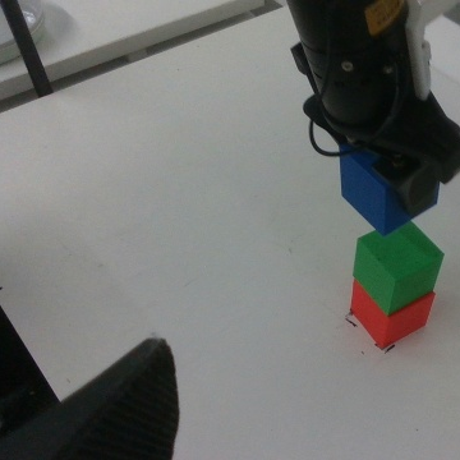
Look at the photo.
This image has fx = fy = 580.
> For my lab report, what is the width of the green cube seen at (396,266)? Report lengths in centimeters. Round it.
I'd put it at 7 cm.
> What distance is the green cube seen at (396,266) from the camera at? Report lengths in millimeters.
Around 439 mm.
